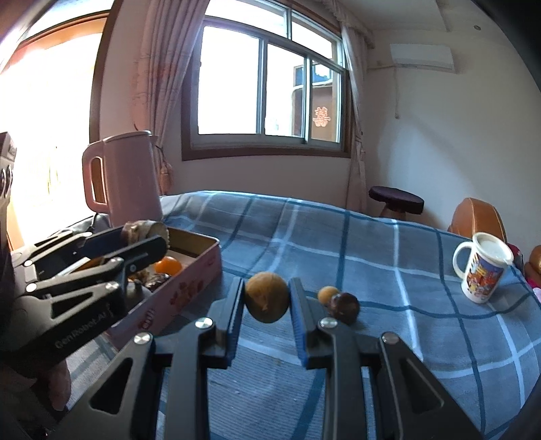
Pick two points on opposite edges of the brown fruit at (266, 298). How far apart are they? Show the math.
Actual span ≈ 2.9 cm
Edges: (266, 271), (266, 323)
Apparent span = 323 - 271 = 52 px
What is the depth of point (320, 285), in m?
0.279
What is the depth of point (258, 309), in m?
0.104
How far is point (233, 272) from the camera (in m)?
0.309
